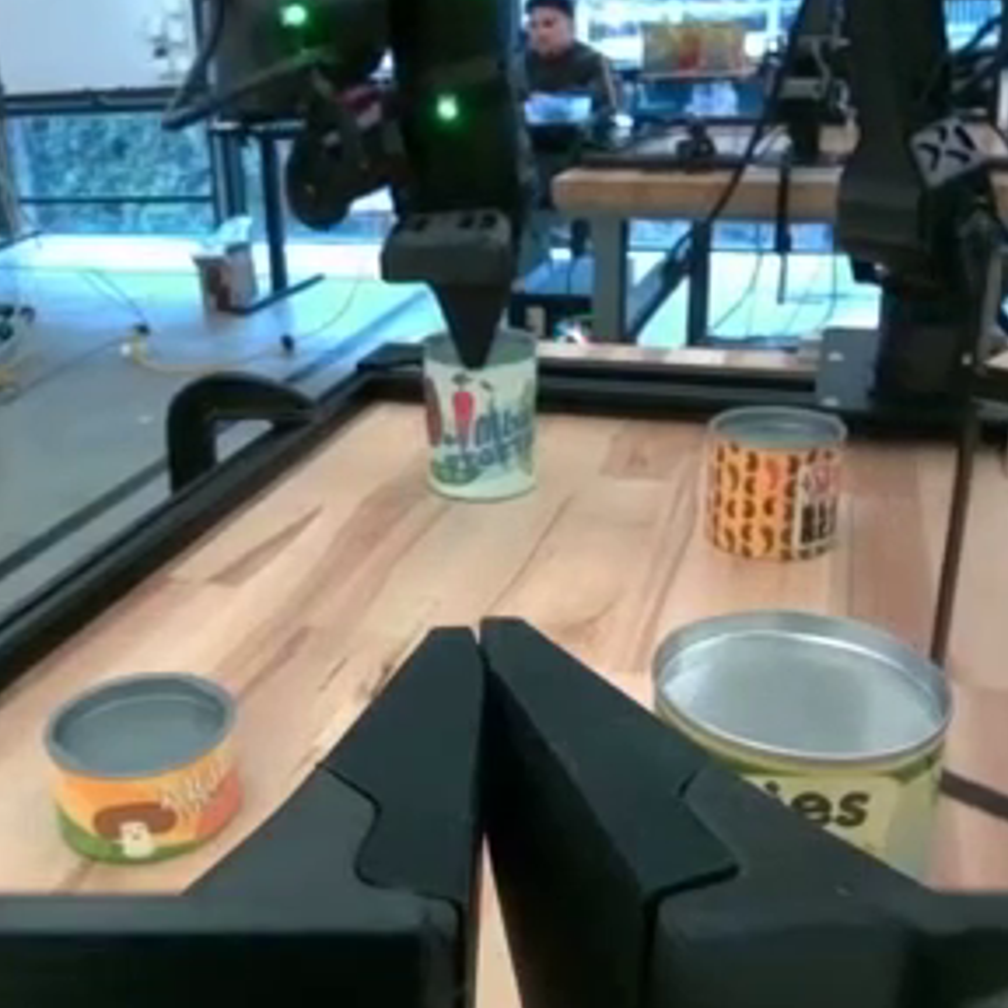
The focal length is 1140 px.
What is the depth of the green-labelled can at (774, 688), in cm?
25.9
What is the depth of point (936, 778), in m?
0.249
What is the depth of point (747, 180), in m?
1.869
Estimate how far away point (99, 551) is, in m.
0.552
